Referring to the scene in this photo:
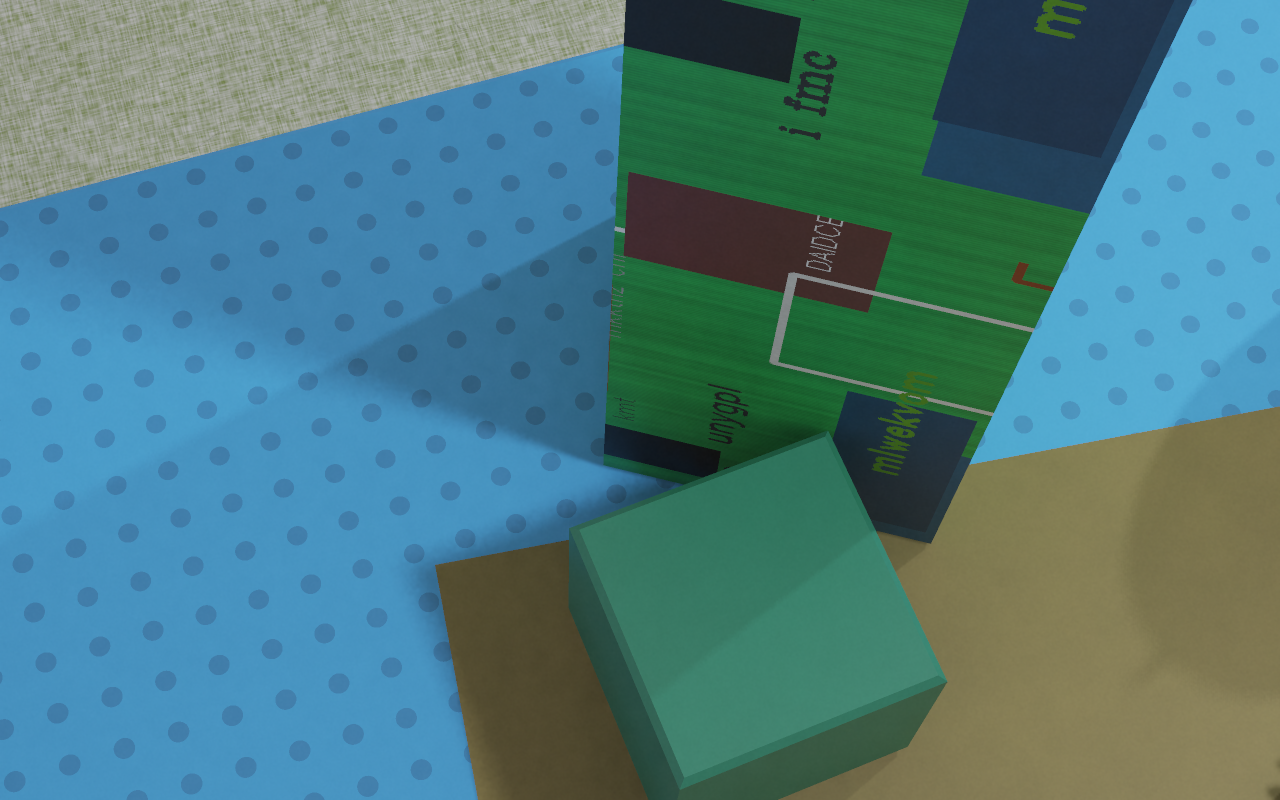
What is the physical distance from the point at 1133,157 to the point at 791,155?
0.632 feet

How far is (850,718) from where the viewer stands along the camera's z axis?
390 mm

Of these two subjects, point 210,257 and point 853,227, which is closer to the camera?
point 853,227

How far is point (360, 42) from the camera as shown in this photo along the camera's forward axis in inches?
52.33

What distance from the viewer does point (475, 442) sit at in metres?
0.463

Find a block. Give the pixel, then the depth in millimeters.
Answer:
[751, 630], 394 millimeters

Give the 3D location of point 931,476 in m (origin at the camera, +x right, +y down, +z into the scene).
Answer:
(0.056, 0.015, 0.423)

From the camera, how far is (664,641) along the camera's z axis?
0.393 m

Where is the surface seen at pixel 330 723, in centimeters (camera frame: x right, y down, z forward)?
(-6.2, 6.5, 43.9)

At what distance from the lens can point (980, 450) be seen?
0.466 meters

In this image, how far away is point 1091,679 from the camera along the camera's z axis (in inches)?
17.60

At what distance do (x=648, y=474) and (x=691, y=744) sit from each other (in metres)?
0.086

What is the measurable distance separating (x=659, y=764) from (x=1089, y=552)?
11.3cm

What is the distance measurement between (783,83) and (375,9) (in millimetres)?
1065

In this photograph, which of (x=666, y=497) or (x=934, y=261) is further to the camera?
(x=666, y=497)

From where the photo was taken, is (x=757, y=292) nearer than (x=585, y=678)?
Yes

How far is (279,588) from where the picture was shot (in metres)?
0.449

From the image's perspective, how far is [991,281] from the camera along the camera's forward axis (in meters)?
0.345
